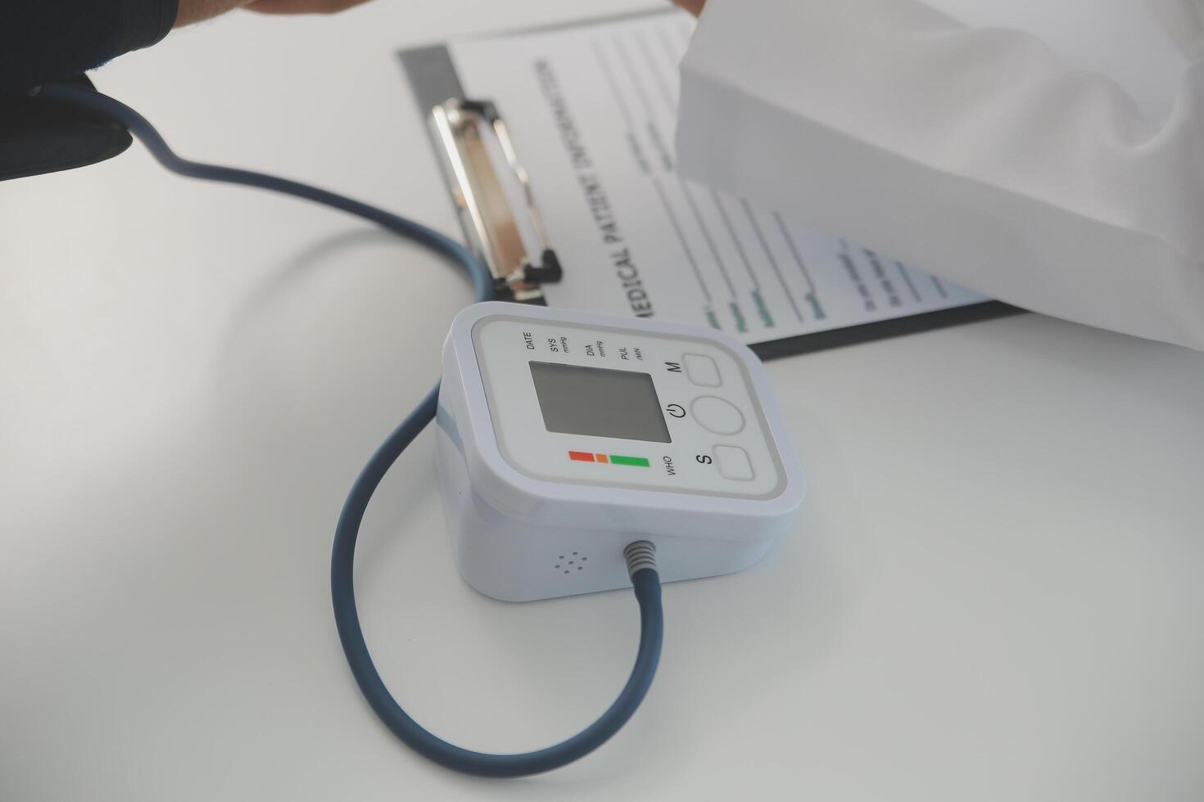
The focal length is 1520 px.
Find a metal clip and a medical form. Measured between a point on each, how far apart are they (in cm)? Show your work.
Metal clip: pixel (494, 199), depth ≈ 61.8 cm
Medical form: pixel (672, 218), depth ≈ 62.3 cm
Difference in the image plane ≈ 7.3 cm
Depth difference = 62.3 - 61.8 = 0.5 cm
Distance = √(difference in the image plane² + depth difference²) = √(7.3² + 0.5²) = 7.3 cm
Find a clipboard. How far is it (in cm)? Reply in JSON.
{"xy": [519, 213], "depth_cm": 61.4}
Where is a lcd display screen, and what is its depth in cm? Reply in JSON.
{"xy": [599, 402], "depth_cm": 49.5}
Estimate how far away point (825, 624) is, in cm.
50.4
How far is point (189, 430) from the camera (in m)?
0.53
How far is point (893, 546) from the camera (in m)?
0.52
